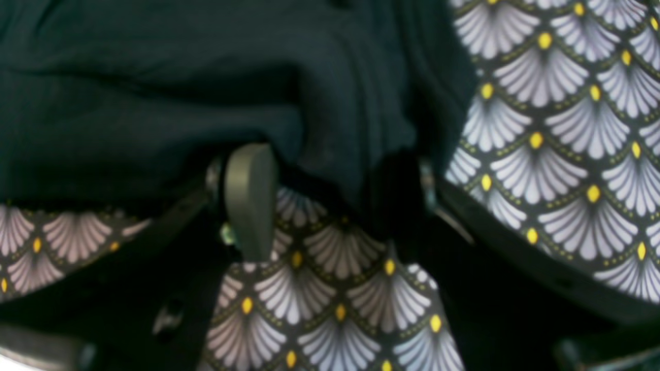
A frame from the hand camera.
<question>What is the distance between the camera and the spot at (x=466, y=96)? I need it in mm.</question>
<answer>108 millimetres</answer>
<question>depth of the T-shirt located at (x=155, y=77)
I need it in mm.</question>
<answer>104 millimetres</answer>
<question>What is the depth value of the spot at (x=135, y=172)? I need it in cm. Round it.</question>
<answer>10 centimetres</answer>
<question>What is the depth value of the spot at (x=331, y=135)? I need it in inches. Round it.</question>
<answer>4 inches</answer>
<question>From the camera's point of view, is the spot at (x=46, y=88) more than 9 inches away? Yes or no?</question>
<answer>no</answer>
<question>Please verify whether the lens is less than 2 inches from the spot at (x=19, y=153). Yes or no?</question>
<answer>no</answer>
